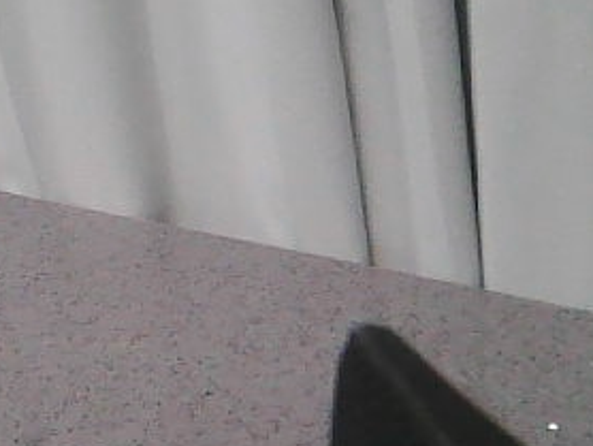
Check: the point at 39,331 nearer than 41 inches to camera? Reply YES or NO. YES.
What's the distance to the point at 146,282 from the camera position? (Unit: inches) Roughly 27.9 inches.
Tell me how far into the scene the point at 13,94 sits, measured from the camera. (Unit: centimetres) About 78.3 centimetres from the camera.
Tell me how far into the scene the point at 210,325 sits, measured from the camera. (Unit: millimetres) 657 millimetres, roughly.
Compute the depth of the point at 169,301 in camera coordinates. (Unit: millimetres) About 685 millimetres.
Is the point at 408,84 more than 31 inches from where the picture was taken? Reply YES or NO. NO.
